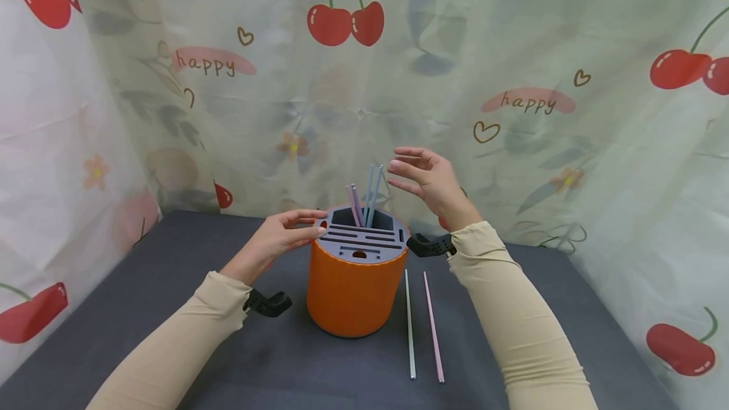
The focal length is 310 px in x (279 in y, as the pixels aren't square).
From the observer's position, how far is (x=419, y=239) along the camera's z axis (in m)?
0.42

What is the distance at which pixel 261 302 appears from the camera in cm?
39.6

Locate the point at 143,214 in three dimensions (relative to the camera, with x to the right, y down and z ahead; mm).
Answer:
(-481, 24, 652)

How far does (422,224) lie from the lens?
75.3 cm

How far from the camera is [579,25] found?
1.699ft

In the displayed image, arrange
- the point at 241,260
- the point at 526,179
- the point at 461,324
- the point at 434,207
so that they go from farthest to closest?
the point at 526,179 → the point at 461,324 → the point at 434,207 → the point at 241,260

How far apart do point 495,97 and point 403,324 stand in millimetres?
495

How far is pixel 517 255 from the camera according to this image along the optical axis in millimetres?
798

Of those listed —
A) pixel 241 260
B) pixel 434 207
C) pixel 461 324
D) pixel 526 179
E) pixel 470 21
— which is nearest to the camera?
pixel 241 260

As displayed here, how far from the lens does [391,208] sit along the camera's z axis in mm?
769

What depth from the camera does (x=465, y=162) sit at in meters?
0.66

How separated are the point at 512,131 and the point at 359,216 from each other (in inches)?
15.31

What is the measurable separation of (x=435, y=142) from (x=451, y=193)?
26.2 cm

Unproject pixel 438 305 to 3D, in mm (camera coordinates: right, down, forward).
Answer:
(145, 219, 608)

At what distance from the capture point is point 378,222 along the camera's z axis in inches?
19.86

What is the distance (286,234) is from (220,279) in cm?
10.2

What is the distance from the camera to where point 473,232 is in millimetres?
379

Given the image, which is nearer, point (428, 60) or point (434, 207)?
point (434, 207)

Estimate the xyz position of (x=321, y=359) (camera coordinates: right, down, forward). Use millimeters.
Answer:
(-70, 277, 492)

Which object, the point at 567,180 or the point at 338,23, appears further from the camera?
the point at 567,180

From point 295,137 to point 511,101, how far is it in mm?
432

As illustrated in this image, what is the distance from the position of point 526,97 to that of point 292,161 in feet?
1.60

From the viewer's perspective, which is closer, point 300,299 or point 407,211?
point 300,299
